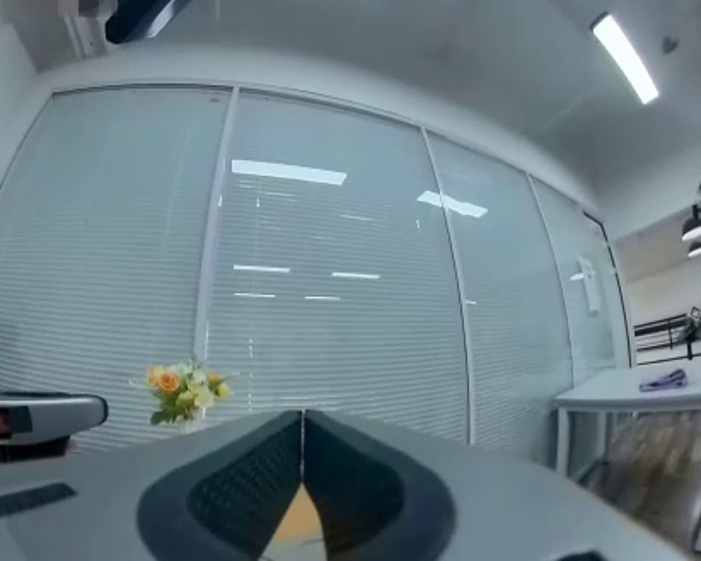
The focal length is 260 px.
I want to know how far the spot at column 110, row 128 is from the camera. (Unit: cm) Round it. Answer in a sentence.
The spot at column 110, row 128 sits 72 centimeters from the camera.
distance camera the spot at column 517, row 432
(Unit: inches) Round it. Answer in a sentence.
The depth of the spot at column 517, row 432 is 43 inches.
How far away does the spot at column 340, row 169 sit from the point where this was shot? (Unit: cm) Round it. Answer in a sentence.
The depth of the spot at column 340, row 169 is 107 centimeters.
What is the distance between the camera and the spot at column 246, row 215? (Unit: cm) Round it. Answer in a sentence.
The spot at column 246, row 215 is at a depth of 86 centimeters.
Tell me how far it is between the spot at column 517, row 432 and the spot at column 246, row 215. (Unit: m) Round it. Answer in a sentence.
The segment joining the spot at column 517, row 432 and the spot at column 246, row 215 has a length of 1.57 meters.
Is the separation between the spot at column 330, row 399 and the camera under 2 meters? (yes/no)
yes
